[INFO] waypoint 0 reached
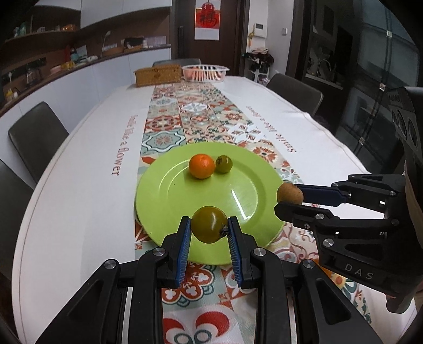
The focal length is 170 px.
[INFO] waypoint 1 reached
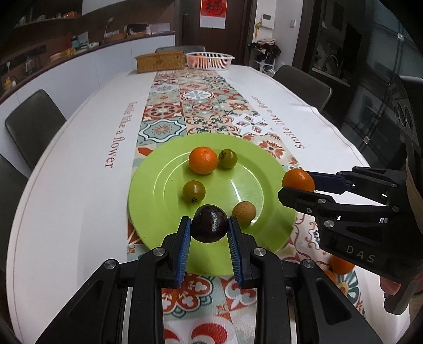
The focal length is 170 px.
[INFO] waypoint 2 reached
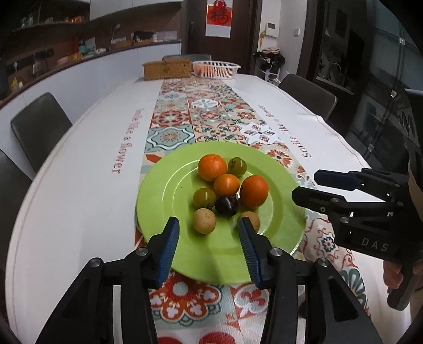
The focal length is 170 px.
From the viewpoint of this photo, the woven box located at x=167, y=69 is 71.3 cm away.
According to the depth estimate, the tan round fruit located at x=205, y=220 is 16.2 cm from the camera.
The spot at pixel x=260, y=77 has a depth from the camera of 182.6 cm.
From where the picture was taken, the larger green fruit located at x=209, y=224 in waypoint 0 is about 10.6 cm away.
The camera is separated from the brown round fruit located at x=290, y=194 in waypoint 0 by 13.5 cm.
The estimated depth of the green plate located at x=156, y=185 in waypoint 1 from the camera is 20.9 cm.
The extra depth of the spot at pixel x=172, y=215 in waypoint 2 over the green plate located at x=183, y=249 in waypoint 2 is 3.4 cm.
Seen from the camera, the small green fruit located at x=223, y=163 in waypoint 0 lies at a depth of 26.2 cm.
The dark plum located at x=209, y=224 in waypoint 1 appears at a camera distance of 10.8 cm.
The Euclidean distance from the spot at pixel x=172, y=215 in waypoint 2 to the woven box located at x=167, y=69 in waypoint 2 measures 80.7 cm.
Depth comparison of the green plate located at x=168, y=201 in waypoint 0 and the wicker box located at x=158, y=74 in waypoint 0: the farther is the wicker box.
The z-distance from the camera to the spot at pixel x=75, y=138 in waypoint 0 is 37.6 cm.
